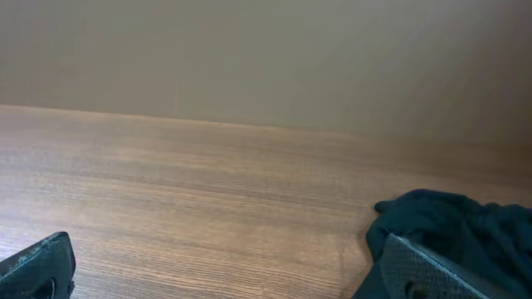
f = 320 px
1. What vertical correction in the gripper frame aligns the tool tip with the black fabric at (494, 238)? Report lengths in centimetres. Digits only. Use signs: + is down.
14.1
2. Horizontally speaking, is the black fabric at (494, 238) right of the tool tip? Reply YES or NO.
YES
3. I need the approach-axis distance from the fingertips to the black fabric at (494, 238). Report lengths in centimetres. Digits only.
15.8
